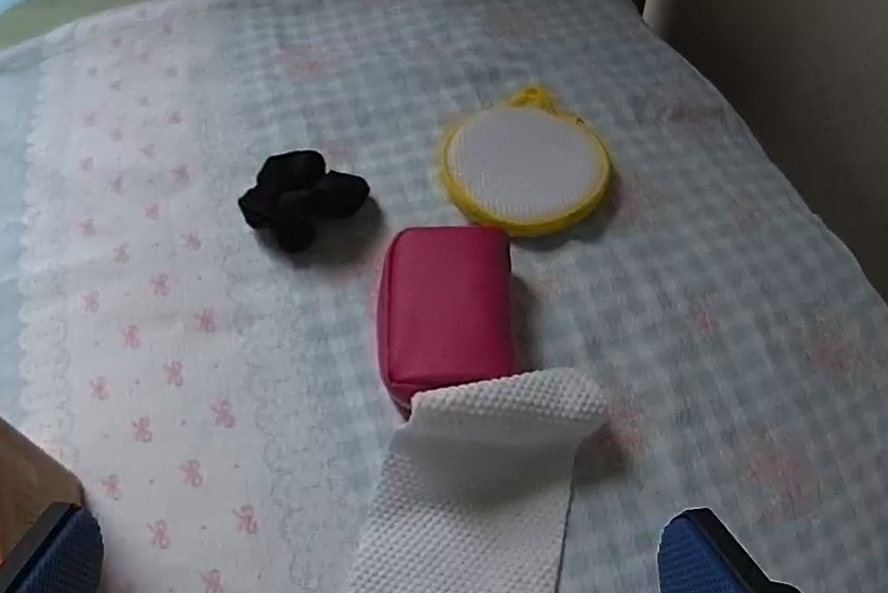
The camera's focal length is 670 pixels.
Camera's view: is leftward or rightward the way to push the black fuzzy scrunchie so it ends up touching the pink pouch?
Rightward.

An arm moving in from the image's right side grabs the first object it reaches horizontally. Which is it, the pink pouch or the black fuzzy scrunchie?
The pink pouch.

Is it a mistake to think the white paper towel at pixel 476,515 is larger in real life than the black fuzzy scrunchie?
No.

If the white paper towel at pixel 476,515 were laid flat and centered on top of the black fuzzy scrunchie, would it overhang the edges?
Yes.

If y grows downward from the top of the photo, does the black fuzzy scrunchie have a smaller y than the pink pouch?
Yes.

